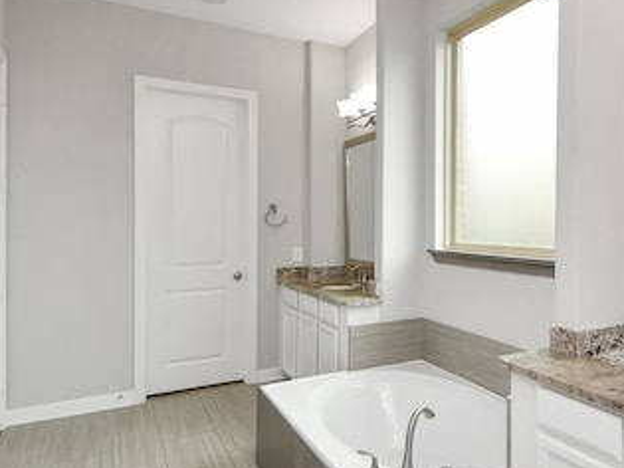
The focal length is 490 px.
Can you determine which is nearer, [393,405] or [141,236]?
[393,405]

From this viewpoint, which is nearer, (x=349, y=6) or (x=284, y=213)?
(x=349, y=6)

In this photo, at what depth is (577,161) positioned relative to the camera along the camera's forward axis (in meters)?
1.56

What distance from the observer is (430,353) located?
9.66 ft

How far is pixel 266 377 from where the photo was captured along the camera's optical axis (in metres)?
4.12

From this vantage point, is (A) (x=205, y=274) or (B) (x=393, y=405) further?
(A) (x=205, y=274)

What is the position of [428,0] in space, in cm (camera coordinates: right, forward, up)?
(75, 297, 146)

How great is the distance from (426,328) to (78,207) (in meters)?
2.44

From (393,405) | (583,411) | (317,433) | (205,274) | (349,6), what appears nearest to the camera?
(583,411)

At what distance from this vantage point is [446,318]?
2.81 metres

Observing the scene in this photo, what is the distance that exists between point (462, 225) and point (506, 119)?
687 mm

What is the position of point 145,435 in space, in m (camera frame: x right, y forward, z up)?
(-0.91, 3.33, -1.19)

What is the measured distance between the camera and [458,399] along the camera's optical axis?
2449 millimetres

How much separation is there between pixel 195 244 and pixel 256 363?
3.36ft

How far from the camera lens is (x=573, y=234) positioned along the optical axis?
1.57 m

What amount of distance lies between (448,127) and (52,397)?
305 cm

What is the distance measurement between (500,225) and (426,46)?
50.3 inches

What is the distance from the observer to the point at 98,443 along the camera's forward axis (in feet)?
10.8

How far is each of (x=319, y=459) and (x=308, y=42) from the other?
130 inches

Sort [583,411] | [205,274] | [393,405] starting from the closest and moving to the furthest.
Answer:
[583,411] → [393,405] → [205,274]

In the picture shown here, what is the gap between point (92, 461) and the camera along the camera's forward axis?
3059 mm

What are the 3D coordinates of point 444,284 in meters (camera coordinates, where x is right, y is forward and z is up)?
(0.81, 2.84, -0.30)

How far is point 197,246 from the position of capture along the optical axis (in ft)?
13.2
